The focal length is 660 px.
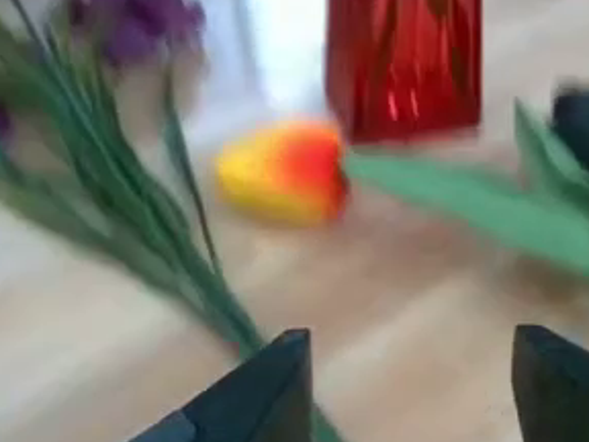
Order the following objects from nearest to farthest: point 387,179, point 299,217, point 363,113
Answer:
point 387,179, point 299,217, point 363,113

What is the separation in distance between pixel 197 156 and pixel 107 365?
0.312 feet

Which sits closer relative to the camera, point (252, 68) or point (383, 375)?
point (383, 375)

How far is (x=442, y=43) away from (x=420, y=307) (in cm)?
9.8

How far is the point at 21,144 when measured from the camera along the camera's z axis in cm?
26.5

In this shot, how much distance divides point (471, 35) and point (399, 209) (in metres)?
0.068

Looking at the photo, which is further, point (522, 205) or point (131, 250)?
point (131, 250)

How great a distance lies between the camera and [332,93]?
10.12 inches

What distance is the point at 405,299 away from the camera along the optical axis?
0.614 feet

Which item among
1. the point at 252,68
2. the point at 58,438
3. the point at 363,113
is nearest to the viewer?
the point at 58,438

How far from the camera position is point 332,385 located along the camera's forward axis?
0.167 meters

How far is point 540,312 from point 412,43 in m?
0.103

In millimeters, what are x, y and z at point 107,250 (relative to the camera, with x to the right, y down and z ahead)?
(-56, 9, 209)

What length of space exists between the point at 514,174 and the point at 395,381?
0.098 meters

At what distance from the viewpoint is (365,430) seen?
0.156 m

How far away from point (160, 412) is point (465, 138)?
0.491ft

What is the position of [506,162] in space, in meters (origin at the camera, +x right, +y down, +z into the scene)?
(0.077, -0.021, 0.234)

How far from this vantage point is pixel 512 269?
0.633ft

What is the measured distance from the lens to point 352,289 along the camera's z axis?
19.2 cm

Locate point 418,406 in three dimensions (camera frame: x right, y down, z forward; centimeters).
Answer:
(3.1, 4.6, 16.0)

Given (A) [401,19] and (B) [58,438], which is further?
(A) [401,19]

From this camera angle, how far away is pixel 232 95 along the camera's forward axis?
284mm

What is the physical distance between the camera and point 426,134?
24.3cm
